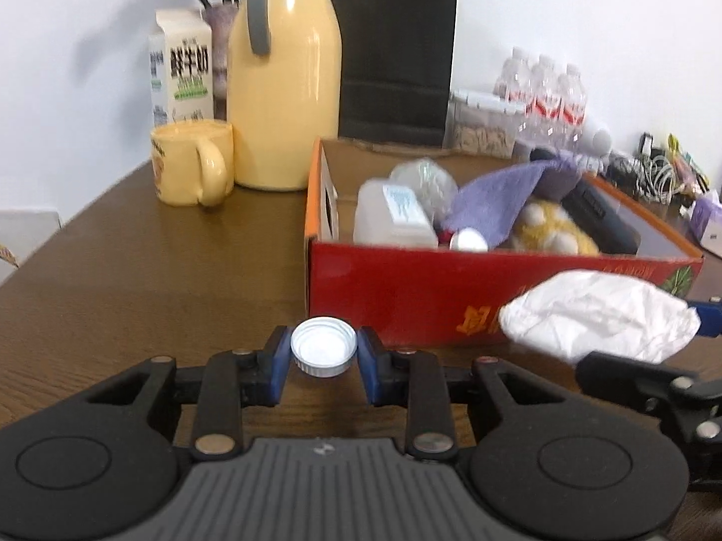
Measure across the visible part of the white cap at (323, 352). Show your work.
Physical span ≈ 2.5 cm
Edges: (323, 316), (323, 378)
Span in pixels = 378 - 316 = 62 px
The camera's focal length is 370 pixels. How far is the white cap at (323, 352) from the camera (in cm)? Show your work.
Depth = focal length · physical span / span in pixels = 370 · 2.5 / 62 = 14.9 cm
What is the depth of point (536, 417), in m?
0.059
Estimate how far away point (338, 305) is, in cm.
19.5
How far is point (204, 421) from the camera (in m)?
0.065
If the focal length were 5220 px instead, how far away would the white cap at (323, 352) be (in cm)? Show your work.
Depth = focal length · physical span / span in pixels = 5220 · 2.5 / 62 = 210.5 cm
